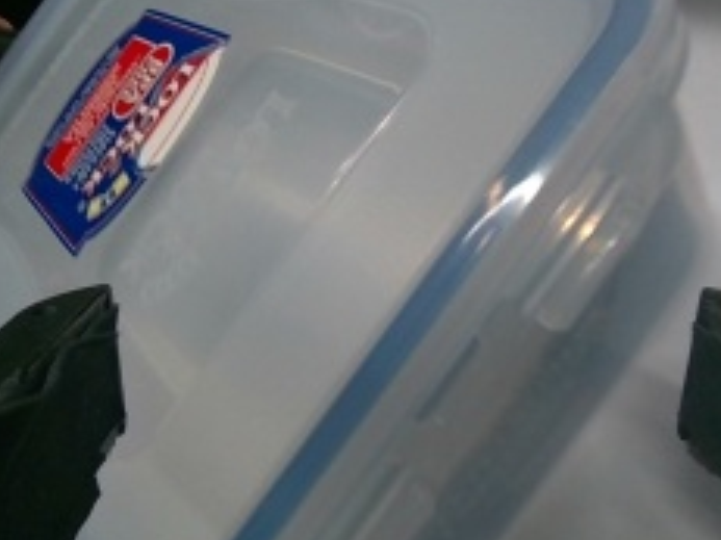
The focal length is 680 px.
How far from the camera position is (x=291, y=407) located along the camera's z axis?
8.7 centimetres

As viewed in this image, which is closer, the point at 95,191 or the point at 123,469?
the point at 123,469

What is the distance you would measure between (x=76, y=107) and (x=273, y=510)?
119mm

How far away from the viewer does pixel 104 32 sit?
0.561ft

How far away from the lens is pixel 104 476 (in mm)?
87

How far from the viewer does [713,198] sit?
135 millimetres

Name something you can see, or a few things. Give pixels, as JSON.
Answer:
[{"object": "box", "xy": [338, 223]}]

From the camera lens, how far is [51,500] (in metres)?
0.07

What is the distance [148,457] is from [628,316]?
0.310 ft

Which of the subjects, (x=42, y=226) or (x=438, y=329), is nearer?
(x=438, y=329)

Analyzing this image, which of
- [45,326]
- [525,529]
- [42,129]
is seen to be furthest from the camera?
[42,129]

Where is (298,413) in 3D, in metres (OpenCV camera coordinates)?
(-0.008, 0.018, 0.087)

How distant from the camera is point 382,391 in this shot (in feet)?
0.27

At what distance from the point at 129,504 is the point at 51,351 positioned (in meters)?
0.03

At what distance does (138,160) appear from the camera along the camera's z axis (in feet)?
0.43

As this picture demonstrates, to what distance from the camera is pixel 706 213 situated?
13.4 cm

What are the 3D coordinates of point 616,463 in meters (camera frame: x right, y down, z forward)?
(0.047, 0.035, 0.124)
